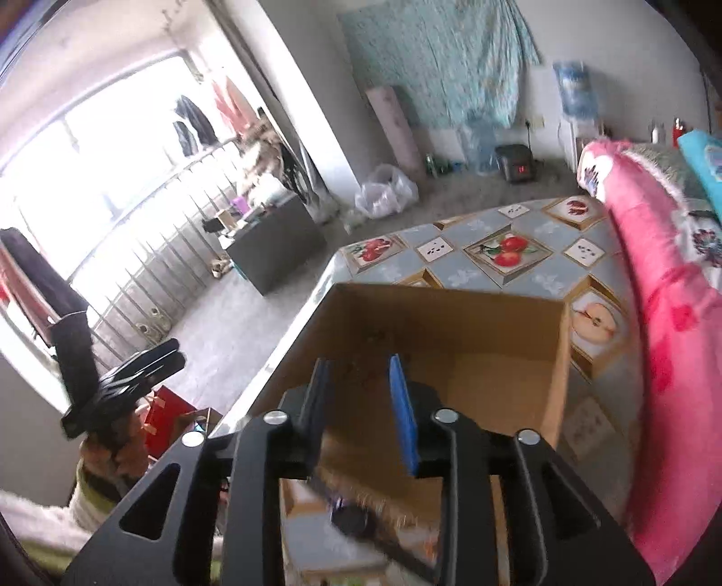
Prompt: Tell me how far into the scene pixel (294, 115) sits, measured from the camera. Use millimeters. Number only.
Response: 1549

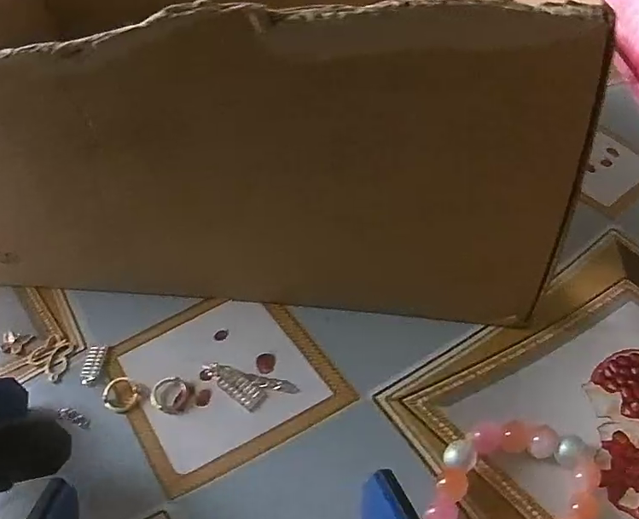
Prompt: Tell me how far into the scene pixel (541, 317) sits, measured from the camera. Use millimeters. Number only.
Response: 183

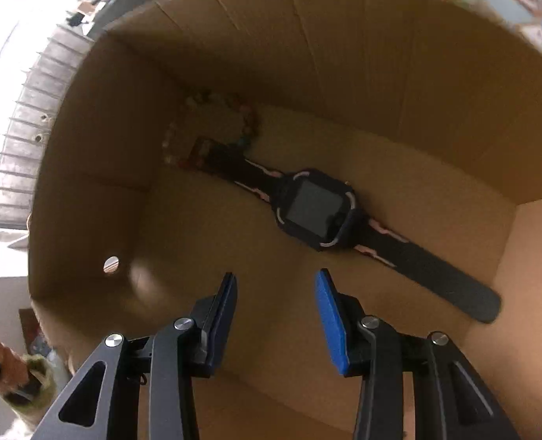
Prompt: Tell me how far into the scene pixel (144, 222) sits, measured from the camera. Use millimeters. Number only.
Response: 207

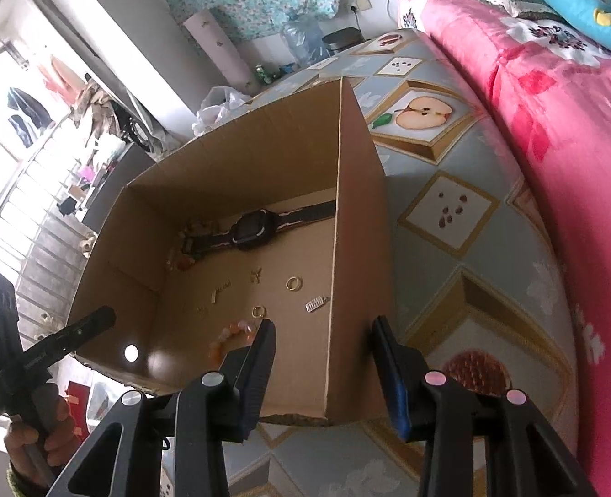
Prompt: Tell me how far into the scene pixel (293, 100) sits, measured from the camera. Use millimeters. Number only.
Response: 220

